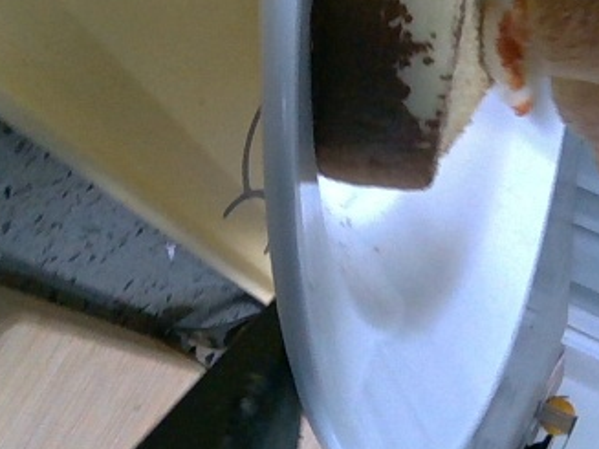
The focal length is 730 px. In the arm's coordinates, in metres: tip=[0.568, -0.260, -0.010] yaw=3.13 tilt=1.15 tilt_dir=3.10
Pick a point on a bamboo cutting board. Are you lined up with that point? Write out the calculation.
Bamboo cutting board: at (2, 407)
Where the gripper would land if it went straight down: (141, 234)
Error right in the image: about -0.025 m
Error up in the image: about -0.020 m
Image right, in the arm's axes = (cos(yaw), sin(yaw)) = (cos(3.13), sin(3.13)) = (-1.000, 0.012)
Image up, in the arm's axes = (-sin(yaw), cos(yaw)) = (-0.012, -1.000)
Move = error right * image right + error up * image up = -0.025 * (-1.000, 0.012) + (-0.020) * (-0.012, -1.000) = (0.025, 0.020) m
Target = tip + move = (0.568, -0.260) + (0.025, 0.020) = (0.593, -0.240) m
Length of the move = sqrt(0.025^2 + 0.020^2) = 0.032 m
Lined up (within 0.02 m)? 0.032 >= 0.02, so no
